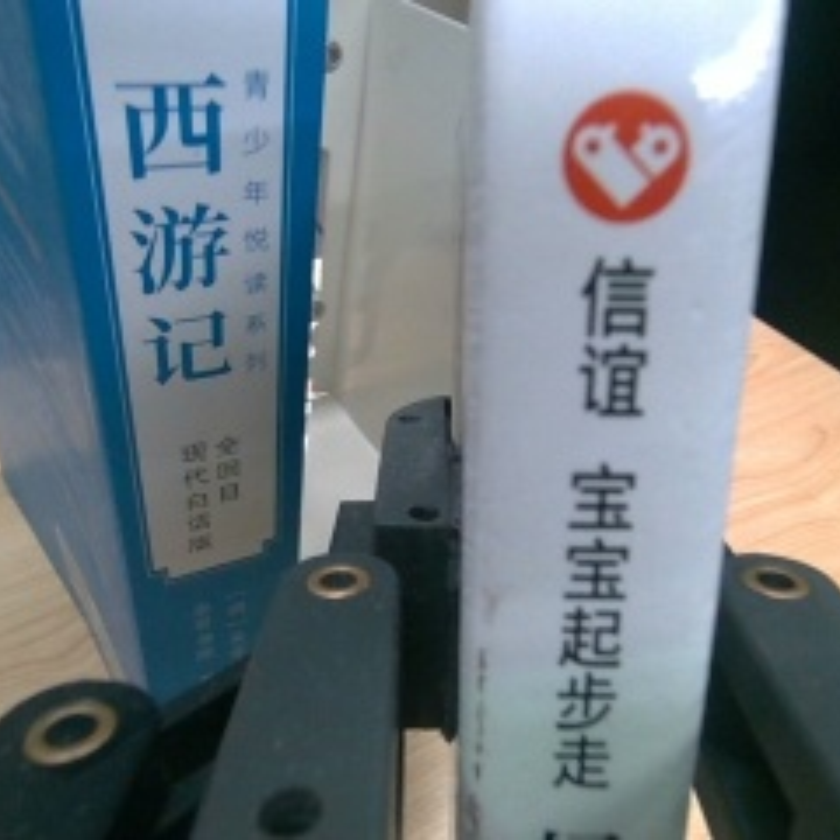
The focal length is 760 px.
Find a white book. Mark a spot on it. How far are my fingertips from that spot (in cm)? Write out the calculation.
Where the fingertips would meet: pixel (496, 470), depth: about 11.4 cm
White book: pixel (624, 96), depth: about 4.8 cm
Ahead = object depth - fingertip depth = 4.8 - 11.4 = -6.6 cm
Right of the fingertips: about 0.3 cm
Down from the fingertips: about -2.8 cm
Total distance = sqrt(ahead^2 + right^2 + down^2) = sqrt((-6.6)^2 + 0.3^2 + (-2.8)^2) = 7.2 cm
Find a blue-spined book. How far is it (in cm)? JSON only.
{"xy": [106, 120], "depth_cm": 7.4}
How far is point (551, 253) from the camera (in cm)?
5.2
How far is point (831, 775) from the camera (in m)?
0.052
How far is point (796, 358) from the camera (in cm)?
44.5
